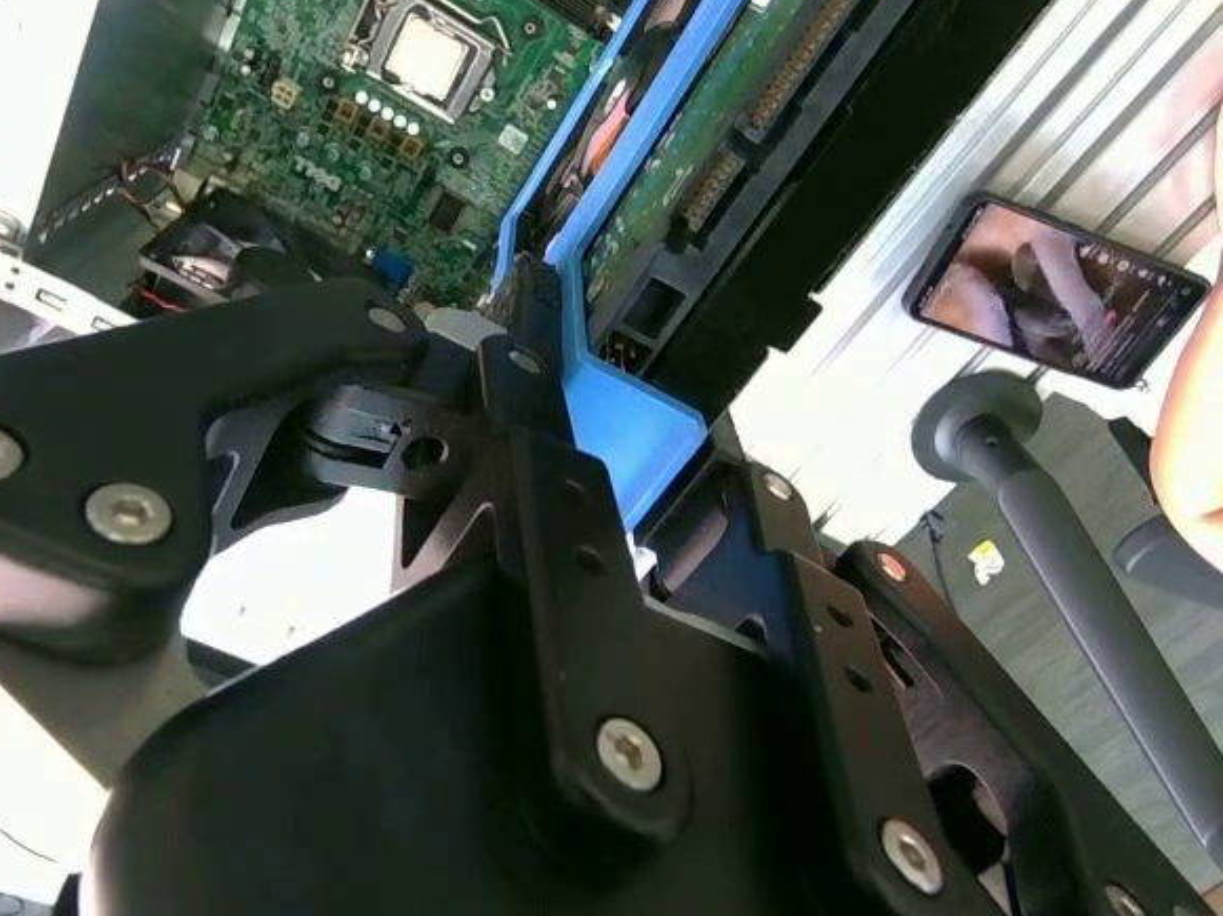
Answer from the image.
(1) Determine the physical width of the phone. Measure in centimeters. Round it.
Solution: 8
(2) Do you think the motherboard located at [415, 47] or the phone is closer to the camera?
Solution: motherboard
(3) How far is the phone located at [1015, 279] away from the motherboard located at [415, 47] in centimeters? Round it.
Solution: 35
